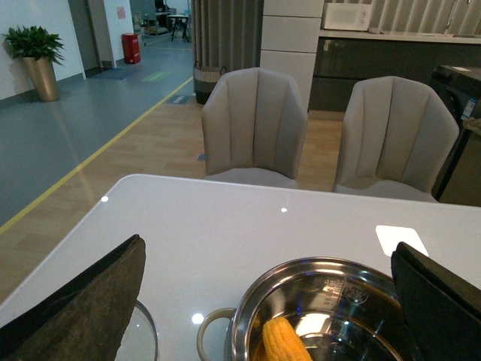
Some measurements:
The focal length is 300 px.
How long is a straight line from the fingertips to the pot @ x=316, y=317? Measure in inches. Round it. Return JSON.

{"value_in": 14}

